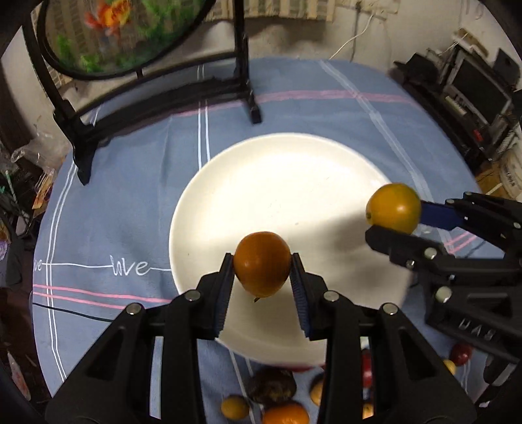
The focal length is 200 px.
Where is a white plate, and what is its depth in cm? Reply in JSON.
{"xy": [301, 187], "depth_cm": 23.4}
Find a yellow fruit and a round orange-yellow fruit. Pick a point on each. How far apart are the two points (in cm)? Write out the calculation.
Yellow fruit: at (394, 206), depth ≈ 10.2 cm
Round orange-yellow fruit: at (261, 256), depth ≈ 10.2 cm
Gap across the image ≈ 8.4 cm
Depth gap = 10.2 - 10.2 = 0.0 cm
Straight-line distance = sqrt(gap across the image^2 + depth gap^2) = sqrt(8.4^2 + 0.0^2) = 8.4 cm
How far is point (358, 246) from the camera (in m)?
0.199
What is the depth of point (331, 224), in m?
0.213
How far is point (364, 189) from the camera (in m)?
0.223
